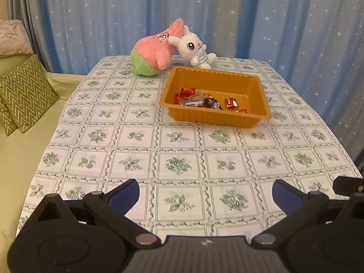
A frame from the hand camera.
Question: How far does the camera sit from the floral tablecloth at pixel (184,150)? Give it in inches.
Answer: 17.7 in, roughly.

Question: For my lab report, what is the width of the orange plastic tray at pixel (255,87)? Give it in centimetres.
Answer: Maybe 27.1 cm.

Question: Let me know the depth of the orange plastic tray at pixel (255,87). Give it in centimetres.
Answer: The depth is 59.1 cm.

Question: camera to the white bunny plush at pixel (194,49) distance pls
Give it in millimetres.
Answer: Its depth is about 678 mm.

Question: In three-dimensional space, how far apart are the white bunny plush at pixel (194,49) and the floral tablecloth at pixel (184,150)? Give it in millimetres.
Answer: Around 403 mm.

